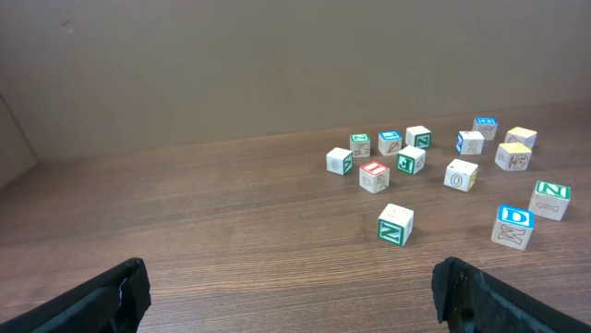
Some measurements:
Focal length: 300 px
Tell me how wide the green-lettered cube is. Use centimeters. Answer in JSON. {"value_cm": 3.7}
